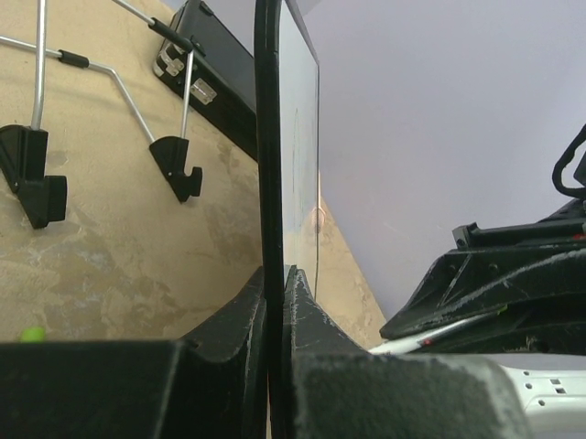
Please estimate how far the surface at (113, 142) lies from the surface at (496, 60). Answer in a sentence. -> The straight-line distance between the surface at (113, 142) and the surface at (496, 60) is 25.0 inches.
Which one is closer up, the surface at (509, 178) or the surface at (113, 142)? Answer in a sentence. -> Of the two, the surface at (509, 178) and the surface at (113, 142), the one nearest the camera is the surface at (113, 142).
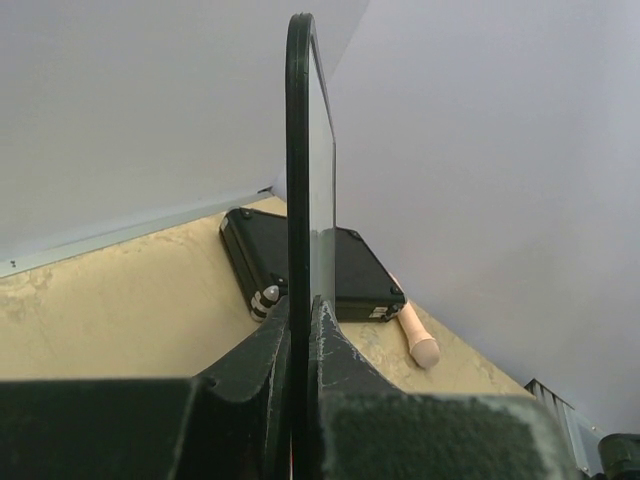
Please estimate how far the surface at (547, 300) lies from the surface at (109, 143). Answer in a sentence. -> The straight-line distance between the surface at (547, 300) and the surface at (109, 143) is 31.7 inches.
